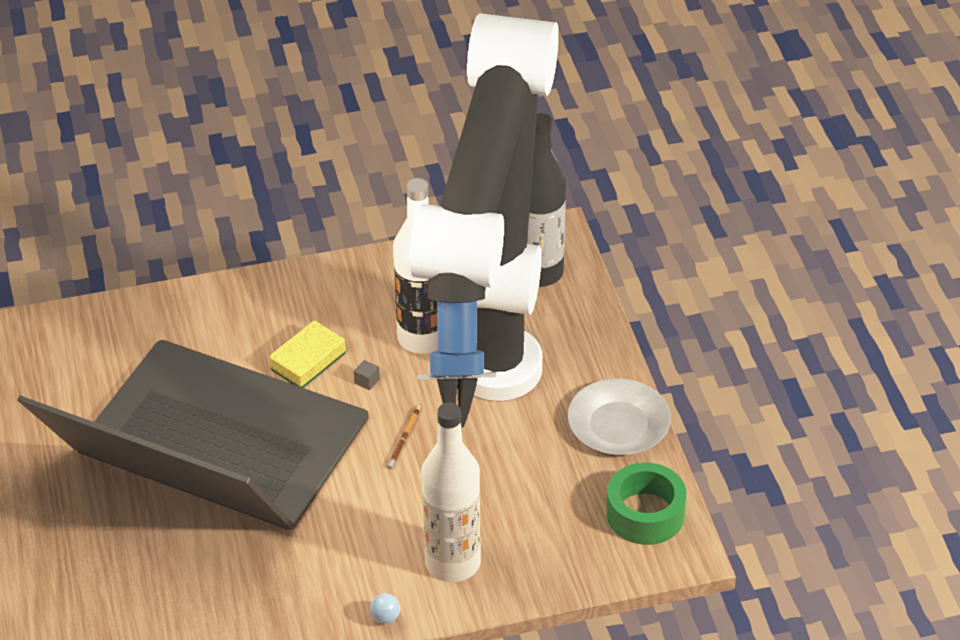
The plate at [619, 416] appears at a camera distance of 3.38 m.
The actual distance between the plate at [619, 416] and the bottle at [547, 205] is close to 0.33 m.
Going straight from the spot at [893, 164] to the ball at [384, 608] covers 1.97 m.
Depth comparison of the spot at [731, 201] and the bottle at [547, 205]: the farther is the spot at [731, 201].
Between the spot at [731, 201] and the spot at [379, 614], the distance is 1.74 m.
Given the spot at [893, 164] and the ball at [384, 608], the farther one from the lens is the spot at [893, 164].
